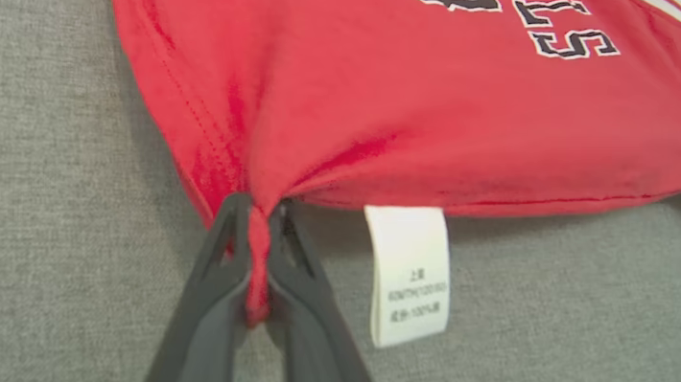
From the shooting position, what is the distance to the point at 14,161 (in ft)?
0.396

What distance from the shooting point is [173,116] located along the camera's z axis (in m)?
0.131

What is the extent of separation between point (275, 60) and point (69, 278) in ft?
0.309

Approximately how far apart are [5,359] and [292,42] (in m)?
0.132

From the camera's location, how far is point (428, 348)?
0.165 meters

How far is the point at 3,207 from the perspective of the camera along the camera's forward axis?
0.115 m

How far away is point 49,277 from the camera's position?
11.4 cm

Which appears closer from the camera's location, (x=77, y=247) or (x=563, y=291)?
(x=77, y=247)

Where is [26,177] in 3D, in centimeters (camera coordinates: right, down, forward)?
(-9.1, -0.4, 12.1)

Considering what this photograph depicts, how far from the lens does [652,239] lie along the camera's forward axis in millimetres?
249

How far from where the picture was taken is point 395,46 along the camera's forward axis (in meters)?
0.197

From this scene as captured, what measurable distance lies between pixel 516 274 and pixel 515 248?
0.011 meters

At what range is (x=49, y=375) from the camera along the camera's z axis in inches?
4.18

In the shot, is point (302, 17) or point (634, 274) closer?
point (302, 17)

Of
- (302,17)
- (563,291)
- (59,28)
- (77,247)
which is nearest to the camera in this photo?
(77,247)

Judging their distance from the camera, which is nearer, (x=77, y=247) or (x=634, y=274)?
(x=77, y=247)

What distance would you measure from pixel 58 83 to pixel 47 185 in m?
0.038

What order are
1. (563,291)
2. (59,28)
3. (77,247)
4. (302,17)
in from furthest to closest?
1. (563,291)
2. (302,17)
3. (59,28)
4. (77,247)

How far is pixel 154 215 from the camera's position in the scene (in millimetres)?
135

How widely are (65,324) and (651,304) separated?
0.778 ft

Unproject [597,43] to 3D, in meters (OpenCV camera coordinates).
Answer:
(0.146, -0.086, 0.296)

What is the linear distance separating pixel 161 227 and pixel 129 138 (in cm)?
3.3

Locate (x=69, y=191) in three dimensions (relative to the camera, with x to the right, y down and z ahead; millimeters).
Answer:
(-79, 0, 125)
